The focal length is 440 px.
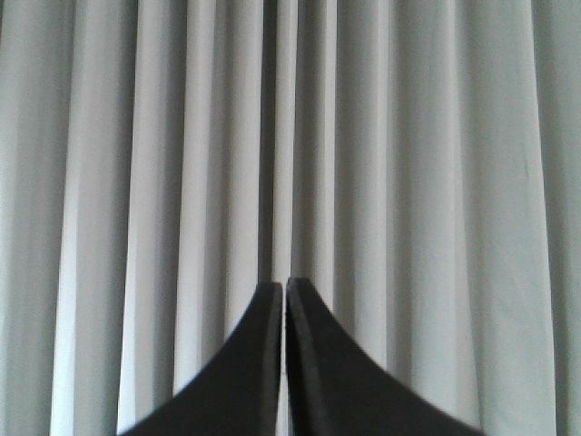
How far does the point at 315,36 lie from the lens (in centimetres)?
83.2

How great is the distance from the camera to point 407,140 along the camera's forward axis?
0.830m

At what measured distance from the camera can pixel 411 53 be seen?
83.6 centimetres

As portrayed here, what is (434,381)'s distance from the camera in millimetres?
789

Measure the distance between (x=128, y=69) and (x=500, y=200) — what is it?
28.87 inches

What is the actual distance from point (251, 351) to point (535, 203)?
0.828 m

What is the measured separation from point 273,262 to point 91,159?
38.1 cm

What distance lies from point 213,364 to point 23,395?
91.7cm

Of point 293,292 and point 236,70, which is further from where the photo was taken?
point 236,70

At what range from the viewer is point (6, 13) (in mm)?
809

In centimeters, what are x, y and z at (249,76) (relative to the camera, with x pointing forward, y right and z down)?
(82.7, -7.8, -22.5)

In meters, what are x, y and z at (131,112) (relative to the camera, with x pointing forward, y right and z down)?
(0.855, -0.306, -0.164)

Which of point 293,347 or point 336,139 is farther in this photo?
point 336,139

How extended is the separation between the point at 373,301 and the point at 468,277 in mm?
189

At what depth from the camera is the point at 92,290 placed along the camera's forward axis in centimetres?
80.4

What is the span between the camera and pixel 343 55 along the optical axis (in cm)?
83.8

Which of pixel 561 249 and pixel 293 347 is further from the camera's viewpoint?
pixel 561 249

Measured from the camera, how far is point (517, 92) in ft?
2.599

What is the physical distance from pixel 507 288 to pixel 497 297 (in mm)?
24

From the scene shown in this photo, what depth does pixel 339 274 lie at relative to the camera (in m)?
0.822

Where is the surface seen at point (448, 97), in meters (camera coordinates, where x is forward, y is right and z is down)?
(0.799, 0.282, -0.179)
